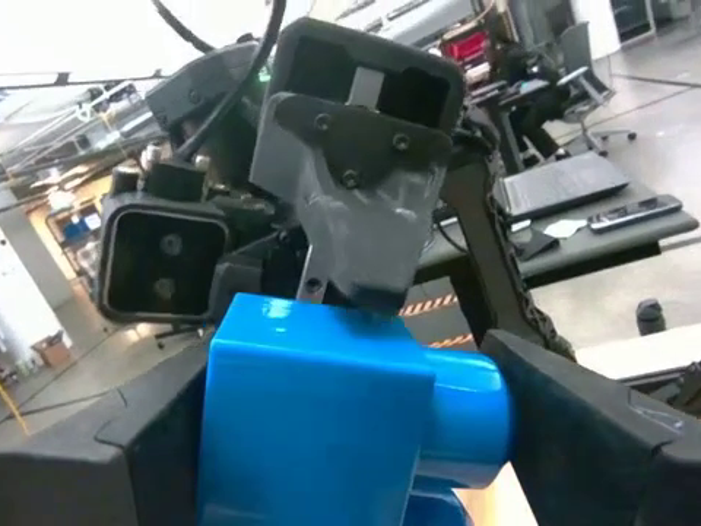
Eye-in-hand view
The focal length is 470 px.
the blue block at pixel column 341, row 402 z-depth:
78 millimeters.
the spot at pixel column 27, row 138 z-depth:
4959 millimeters.
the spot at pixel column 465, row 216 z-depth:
546 millimeters.
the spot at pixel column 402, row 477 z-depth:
82 millimeters.
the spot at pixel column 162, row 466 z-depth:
67 millimeters.
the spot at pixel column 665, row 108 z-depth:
4661 millimeters.
